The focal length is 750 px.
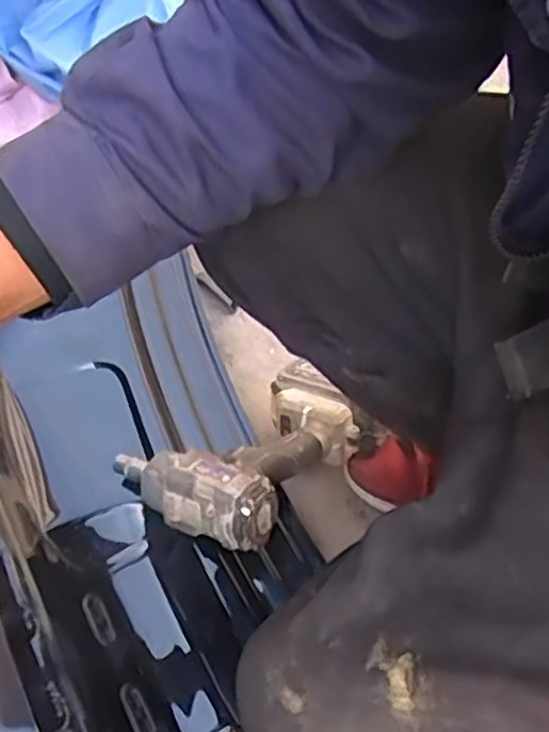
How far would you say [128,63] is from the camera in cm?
36.5

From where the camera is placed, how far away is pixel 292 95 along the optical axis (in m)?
0.383

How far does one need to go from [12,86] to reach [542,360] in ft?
3.496

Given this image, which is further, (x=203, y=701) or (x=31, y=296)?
(x=203, y=701)

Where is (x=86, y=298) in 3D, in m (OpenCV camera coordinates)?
(-0.098, -0.035, 0.390)

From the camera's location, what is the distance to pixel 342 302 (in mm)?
487

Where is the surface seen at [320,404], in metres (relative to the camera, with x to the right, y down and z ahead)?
(0.045, 0.038, 0.749)

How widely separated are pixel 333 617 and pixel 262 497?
0.514ft

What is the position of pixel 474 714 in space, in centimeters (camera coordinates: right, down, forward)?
(11.5, 20.1, 43.5)

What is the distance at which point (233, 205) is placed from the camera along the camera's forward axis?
39.7 cm

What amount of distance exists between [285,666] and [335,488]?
0.316 metres

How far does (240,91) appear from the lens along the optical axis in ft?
1.225

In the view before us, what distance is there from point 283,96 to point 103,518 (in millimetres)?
474

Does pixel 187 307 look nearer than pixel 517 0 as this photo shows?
No

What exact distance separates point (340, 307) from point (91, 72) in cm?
20.7

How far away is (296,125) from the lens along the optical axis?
389mm

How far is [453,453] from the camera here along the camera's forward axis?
464mm

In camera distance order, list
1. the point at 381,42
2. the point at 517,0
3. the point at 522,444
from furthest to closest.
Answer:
the point at 522,444
the point at 381,42
the point at 517,0

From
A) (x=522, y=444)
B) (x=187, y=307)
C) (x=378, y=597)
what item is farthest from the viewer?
(x=187, y=307)

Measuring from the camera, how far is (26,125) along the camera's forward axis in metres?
1.201

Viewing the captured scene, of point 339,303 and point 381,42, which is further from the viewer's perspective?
point 339,303

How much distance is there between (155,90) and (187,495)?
369 mm

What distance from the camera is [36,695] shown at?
55.5 centimetres
